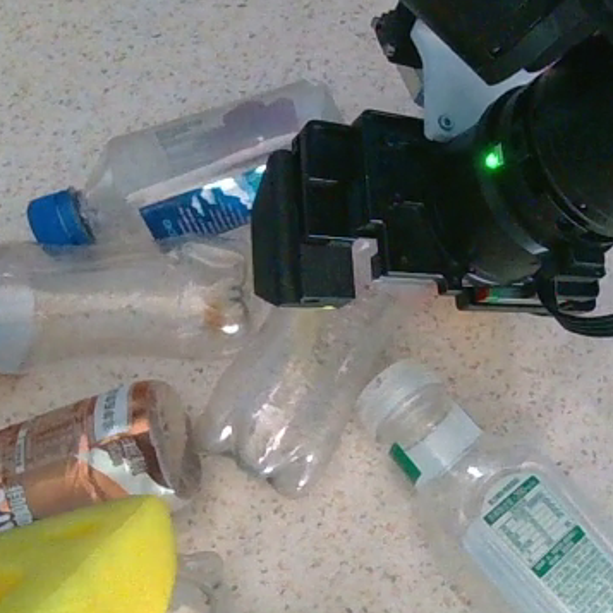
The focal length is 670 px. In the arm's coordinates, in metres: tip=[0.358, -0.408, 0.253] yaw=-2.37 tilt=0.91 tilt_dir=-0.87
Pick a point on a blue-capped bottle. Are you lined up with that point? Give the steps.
Blue-capped bottle: at (182, 172)
Spot straight below the gripper: (370, 579)
Gap right in the picture ≈ -0.098 m
Gap up in the picture ≈ 0.179 m
Picture right, in the arm's axes = (cos(yaw), sin(yaw)) = (cos(-2.37), sin(-2.37)) = (-0.717, -0.697)
Picture up, in the arm's axes = (-sin(yaw), cos(yaw)) = (0.697, -0.717)
Move = gap right * picture right + gap up * picture up = -0.098 * (-0.717, -0.697) + 0.179 * (0.697, -0.717) = (0.195, -0.060) m
New position = tip + move = (0.358, -0.408) + (0.195, -0.060) = (0.553, -0.468) m
Length of the move = sqrt(0.195^2 + (-0.060)^2) = 0.204 m
Lined up (within 0.02 m)? 0.204 >= 0.02, so no
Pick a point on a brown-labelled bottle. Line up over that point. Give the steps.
Brown-labelled bottle: at (26, 466)
Spot straight below the gripper: (370, 579)
Gap right in the picture ≈ -0.139 m
Gap up in the picture ≈ 0.038 m
Picture right, in the arm's axes = (cos(yaw), sin(yaw)) = (cos(-2.37), sin(-2.37)) = (-0.717, -0.697)
Picture up, in the arm's axes = (-sin(yaw), cos(yaw)) = (0.697, -0.717)
Move = gap right * picture right + gap up * picture up = -0.139 * (-0.717, -0.697) + 0.038 * (0.697, -0.717) = (0.126, 0.070) m
New position = tip + move = (0.358, -0.408) + (0.126, 0.070) = (0.484, -0.338) m
Length of the move = sqrt(0.126^2 + 0.070^2) = 0.144 m
Lined up before moving (within 0.02 m)? 0.144 >= 0.02, so no
